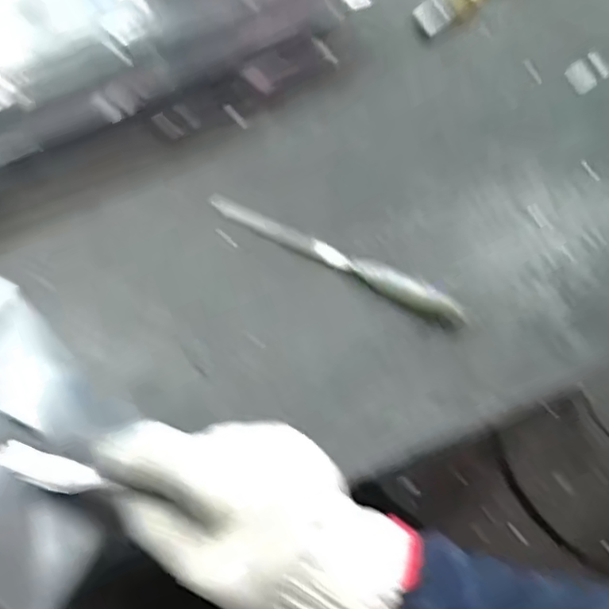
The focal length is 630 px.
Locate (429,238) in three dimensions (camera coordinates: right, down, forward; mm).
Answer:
(82, -43, 461)

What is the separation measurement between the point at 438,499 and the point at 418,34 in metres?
0.820

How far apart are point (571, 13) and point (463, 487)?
2.619 ft

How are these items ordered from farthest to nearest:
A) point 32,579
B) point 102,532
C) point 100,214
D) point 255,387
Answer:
point 100,214
point 255,387
point 102,532
point 32,579

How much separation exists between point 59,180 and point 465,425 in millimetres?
318

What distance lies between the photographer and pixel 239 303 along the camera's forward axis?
1.373 feet

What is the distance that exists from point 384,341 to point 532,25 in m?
0.279

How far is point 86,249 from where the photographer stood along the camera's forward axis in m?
0.431

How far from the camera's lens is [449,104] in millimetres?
524

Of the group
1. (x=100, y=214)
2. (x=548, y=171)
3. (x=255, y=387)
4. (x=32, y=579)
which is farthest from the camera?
(x=548, y=171)

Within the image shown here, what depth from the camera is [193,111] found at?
1.535 ft

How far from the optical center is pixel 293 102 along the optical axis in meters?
0.493

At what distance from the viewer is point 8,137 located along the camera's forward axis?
1.353 feet

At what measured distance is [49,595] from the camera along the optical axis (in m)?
0.273

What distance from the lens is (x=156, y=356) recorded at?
40.1cm

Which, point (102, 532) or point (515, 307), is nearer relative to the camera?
point (102, 532)

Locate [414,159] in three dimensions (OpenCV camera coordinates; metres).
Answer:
(0.075, -0.101, 0.488)

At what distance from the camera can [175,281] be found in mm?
425

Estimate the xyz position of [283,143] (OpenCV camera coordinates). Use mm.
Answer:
(-17, -115, 481)

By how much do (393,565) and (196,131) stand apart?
325mm

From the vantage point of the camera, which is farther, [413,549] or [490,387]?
[490,387]

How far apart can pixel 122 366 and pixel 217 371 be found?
0.062 meters

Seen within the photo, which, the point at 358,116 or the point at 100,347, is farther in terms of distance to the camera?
the point at 358,116
